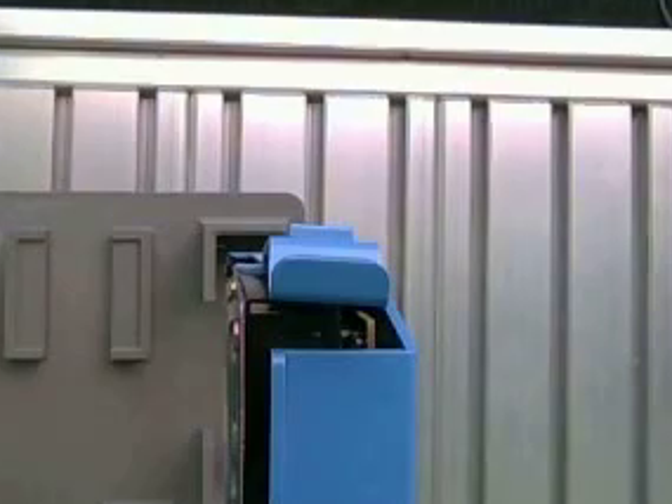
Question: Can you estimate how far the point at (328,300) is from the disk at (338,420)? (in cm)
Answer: 1.7 centimeters

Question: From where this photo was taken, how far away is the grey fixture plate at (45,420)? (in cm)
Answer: 42.0 centimeters

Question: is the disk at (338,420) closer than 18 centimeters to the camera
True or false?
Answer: true

